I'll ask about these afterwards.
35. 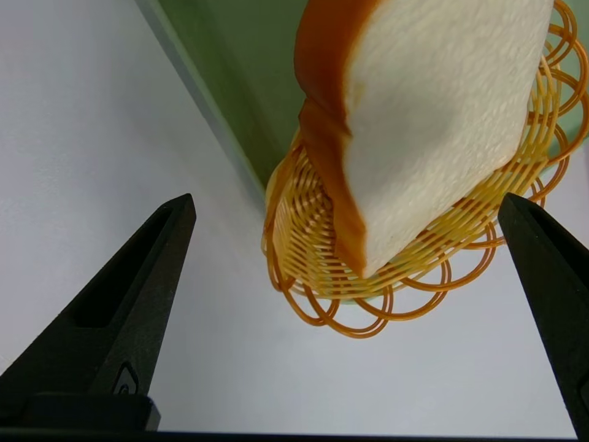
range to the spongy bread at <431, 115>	13.6cm
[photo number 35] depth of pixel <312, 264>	17.5cm
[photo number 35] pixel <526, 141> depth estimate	20.8cm
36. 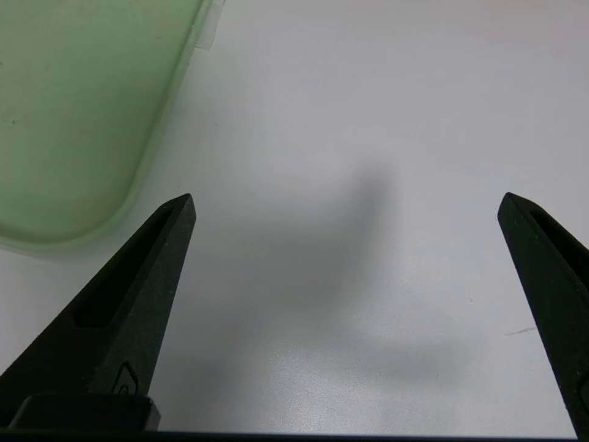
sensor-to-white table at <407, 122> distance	20.5cm
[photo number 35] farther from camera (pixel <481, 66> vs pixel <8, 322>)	pixel <8, 322>
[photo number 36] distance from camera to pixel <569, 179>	21.6cm
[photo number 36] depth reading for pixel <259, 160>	18.9cm
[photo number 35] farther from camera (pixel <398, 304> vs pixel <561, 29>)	pixel <398, 304>
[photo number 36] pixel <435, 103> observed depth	21.0cm
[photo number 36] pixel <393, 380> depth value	18.1cm
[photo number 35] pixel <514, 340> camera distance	32.1cm
